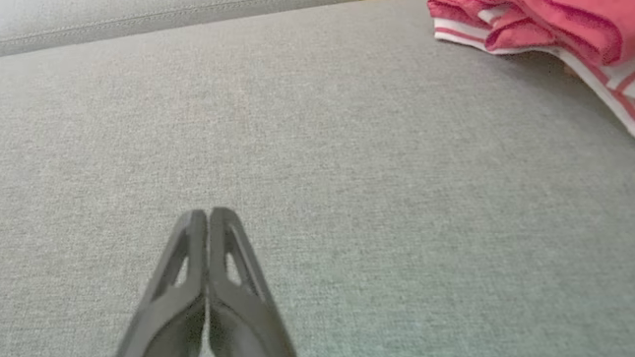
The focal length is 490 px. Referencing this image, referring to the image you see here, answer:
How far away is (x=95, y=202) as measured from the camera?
21.8 centimetres

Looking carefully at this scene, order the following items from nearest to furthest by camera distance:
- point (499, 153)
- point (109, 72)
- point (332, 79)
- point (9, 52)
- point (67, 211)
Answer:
point (67, 211) < point (499, 153) < point (332, 79) < point (109, 72) < point (9, 52)

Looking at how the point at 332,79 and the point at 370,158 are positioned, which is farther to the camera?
the point at 332,79

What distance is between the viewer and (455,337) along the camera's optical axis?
0.572 feet

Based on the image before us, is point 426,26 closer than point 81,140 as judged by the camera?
No

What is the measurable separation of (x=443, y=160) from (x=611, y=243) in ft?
0.227

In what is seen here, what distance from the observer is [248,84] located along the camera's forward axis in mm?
301

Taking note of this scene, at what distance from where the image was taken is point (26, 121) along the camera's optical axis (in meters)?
0.281

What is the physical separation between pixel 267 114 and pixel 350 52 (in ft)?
0.296

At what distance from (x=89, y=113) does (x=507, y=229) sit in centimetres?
23.4

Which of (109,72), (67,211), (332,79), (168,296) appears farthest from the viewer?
(109,72)

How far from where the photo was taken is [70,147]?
0.834 feet

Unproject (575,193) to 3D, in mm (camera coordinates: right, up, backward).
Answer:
(103, -6, -224)

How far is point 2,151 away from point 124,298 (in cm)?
14.8

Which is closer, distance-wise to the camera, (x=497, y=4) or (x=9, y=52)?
(x=497, y=4)

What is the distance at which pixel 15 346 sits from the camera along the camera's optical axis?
0.536ft

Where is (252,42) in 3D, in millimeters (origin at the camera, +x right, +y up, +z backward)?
(-48, 101, -360)

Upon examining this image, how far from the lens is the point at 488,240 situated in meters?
0.204

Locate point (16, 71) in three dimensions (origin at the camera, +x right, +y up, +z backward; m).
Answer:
(-0.247, 0.091, -0.359)

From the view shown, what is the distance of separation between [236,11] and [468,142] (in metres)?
0.434

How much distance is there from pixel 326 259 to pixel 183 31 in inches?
11.61

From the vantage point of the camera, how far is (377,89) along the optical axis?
0.289 meters

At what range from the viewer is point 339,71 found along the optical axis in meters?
0.309
